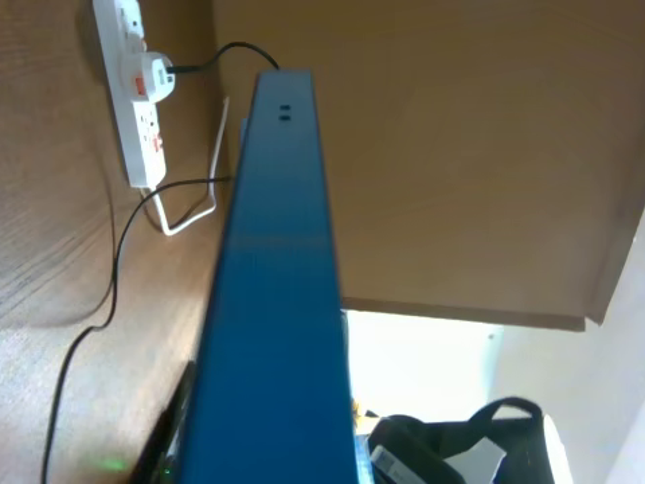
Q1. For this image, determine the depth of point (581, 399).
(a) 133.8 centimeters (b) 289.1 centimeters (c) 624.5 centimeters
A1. (b) 289.1 centimeters

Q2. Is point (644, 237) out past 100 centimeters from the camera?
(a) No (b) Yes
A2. (b) Yes

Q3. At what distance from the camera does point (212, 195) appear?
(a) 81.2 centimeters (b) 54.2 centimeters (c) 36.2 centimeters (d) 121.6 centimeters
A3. (a) 81.2 centimeters

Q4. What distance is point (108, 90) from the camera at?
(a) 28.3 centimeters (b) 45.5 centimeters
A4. (b) 45.5 centimeters

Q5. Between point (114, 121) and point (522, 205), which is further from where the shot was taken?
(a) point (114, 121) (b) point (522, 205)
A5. (b) point (522, 205)

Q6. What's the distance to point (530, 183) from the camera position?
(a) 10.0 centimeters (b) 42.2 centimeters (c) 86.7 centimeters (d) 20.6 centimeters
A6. (c) 86.7 centimeters

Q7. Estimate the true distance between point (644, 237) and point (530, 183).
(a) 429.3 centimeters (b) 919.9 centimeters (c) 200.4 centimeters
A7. (c) 200.4 centimeters

